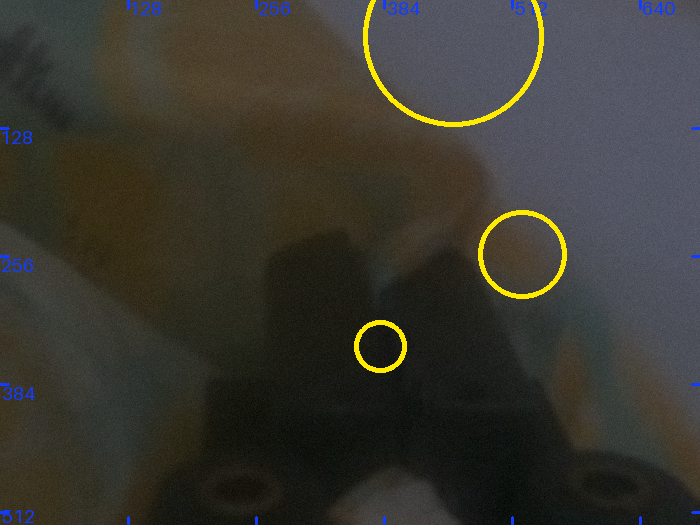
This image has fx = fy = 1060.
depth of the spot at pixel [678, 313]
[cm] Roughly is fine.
approx. 28 cm

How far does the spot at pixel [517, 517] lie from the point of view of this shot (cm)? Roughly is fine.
approx. 7 cm

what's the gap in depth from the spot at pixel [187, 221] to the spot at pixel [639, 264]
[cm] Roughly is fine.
approx. 15 cm

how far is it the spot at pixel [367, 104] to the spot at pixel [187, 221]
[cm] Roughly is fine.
approx. 3 cm

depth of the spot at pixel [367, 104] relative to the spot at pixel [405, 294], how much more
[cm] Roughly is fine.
approx. 3 cm

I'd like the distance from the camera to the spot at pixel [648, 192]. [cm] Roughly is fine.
approx. 31 cm

